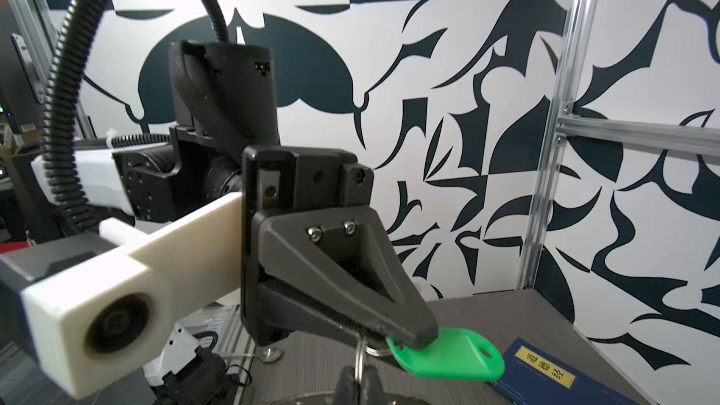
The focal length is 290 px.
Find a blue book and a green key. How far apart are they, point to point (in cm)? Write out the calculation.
Blue book: pixel (560, 395), depth ≈ 48.6 cm
Green key: pixel (450, 358), depth ≈ 10.4 cm
Difference across the image ≈ 39.2 cm
Depth difference = 48.6 - 10.4 = 38.2 cm
Distance = √(difference across the image² + depth difference²) = √(39.2² + 38.2²) = 54.7 cm
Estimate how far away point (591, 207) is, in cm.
60.7
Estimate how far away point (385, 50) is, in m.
0.586
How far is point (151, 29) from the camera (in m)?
0.537
